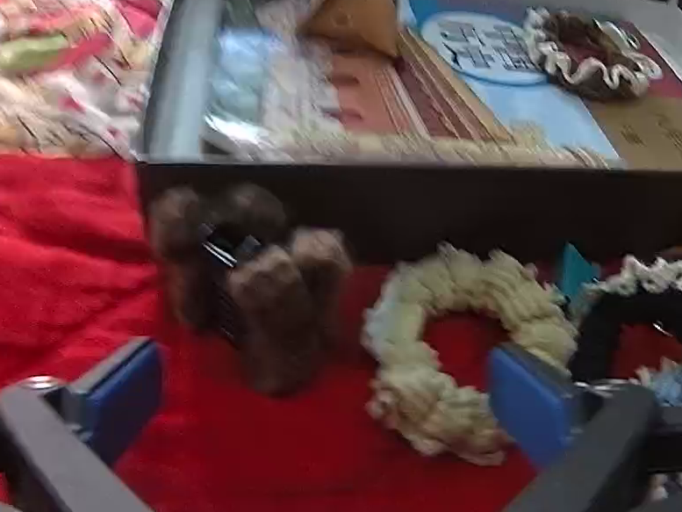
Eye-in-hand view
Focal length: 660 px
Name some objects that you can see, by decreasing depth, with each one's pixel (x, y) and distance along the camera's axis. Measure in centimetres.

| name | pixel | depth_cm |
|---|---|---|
| brown and white scrunchie | [591, 57] | 29.8 |
| brown fuzzy scrunchie | [233, 261] | 16.2 |
| cream scrunchie | [412, 397] | 15.3 |

